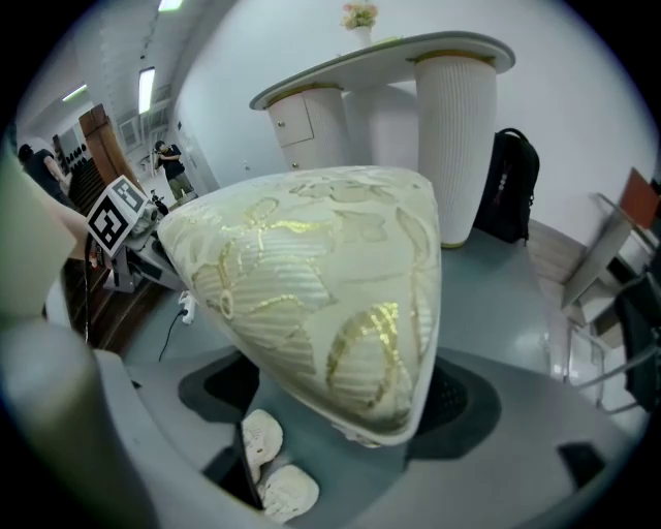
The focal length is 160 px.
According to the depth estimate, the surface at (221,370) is 3.1 in from the camera.
